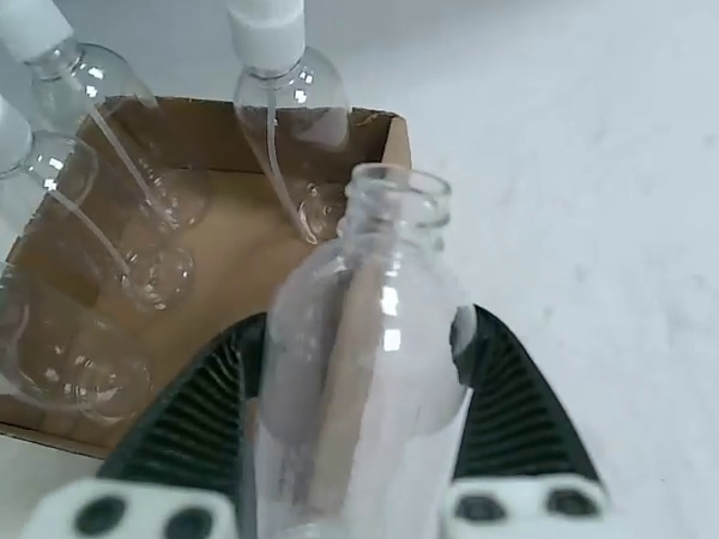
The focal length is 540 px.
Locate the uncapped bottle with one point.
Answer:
[352, 400]

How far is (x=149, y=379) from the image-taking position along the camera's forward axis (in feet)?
0.898

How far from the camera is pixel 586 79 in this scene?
331 mm

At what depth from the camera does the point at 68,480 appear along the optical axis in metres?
0.258

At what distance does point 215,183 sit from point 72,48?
0.132 m

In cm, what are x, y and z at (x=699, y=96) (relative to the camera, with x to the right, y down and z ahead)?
(19.6, -10.0, 30.6)

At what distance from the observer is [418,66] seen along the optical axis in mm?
367

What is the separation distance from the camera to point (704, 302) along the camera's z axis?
0.796 feet

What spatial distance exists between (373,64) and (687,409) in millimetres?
285

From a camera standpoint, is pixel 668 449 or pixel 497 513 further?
pixel 668 449

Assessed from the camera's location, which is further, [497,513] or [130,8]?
[130,8]

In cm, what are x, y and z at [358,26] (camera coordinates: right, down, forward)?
(0.0, -18.0, 40.2)

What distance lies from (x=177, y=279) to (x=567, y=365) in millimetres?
207

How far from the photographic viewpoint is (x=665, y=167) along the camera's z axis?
286 mm

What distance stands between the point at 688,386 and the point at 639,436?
3.2cm

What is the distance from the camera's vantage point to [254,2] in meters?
0.165

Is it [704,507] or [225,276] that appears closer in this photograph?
[704,507]

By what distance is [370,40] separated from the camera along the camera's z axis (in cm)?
39.2
